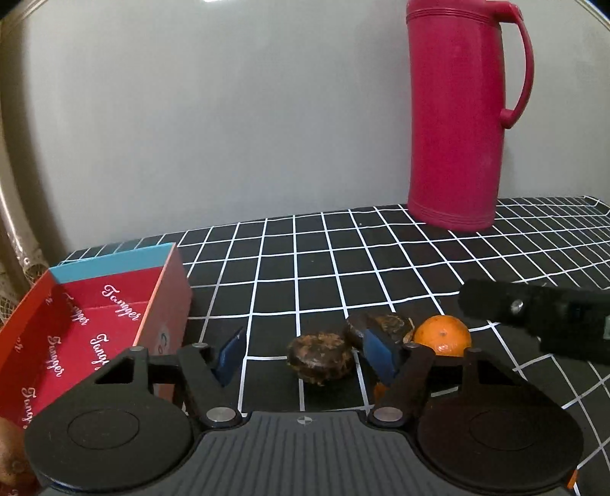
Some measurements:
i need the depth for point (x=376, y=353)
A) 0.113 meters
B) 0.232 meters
A

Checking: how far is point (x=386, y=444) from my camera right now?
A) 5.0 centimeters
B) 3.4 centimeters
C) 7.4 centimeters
A

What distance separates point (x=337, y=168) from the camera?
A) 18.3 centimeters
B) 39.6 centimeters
B

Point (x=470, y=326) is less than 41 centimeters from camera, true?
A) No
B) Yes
B

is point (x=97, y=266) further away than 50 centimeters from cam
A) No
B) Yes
A

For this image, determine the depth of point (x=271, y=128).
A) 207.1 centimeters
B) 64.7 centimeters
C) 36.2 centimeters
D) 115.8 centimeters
C

